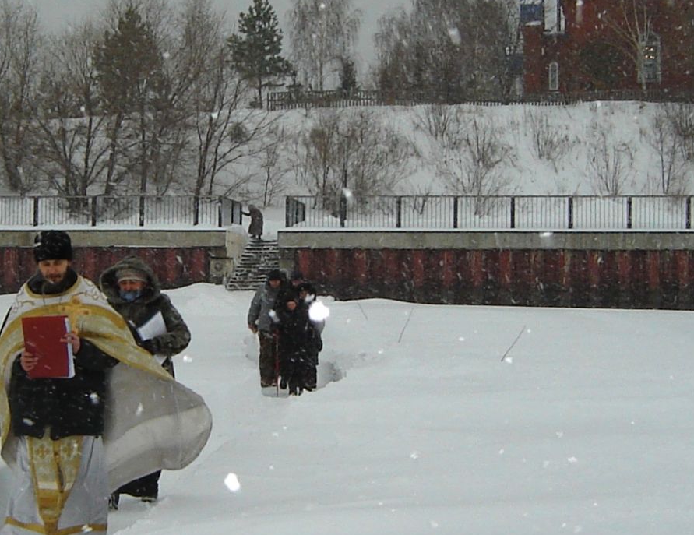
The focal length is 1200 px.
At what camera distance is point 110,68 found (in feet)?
168

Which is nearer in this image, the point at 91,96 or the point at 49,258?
the point at 49,258

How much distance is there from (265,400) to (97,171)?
3925 centimetres

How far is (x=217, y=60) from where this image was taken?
53.7 meters

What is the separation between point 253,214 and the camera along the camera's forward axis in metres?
38.7

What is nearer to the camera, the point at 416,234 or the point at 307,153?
the point at 416,234

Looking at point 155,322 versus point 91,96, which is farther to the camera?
point 91,96

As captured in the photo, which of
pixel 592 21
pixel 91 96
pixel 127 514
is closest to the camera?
pixel 127 514

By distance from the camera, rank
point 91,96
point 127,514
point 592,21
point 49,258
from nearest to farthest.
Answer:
point 49,258
point 127,514
point 91,96
point 592,21

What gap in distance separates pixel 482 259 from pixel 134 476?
29064 mm

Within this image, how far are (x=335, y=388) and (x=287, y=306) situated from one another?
1.71 m

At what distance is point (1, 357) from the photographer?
6.69m

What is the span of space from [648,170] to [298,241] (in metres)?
22.1

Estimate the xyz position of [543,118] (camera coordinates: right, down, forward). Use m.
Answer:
(9.20, -7.01, 56.97)

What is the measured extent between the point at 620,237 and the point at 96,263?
15593 millimetres

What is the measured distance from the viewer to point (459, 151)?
55.2 metres

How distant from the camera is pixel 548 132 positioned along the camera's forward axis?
5568 centimetres

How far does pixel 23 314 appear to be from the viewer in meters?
6.56

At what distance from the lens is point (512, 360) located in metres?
15.7

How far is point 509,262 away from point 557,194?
43.5 feet

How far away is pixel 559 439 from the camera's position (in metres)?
8.32

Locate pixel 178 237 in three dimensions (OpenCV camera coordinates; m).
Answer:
(-5.17, -0.92, 36.62)

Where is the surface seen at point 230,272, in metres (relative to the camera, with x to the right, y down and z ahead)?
(-3.53, 0.17, 36.42)
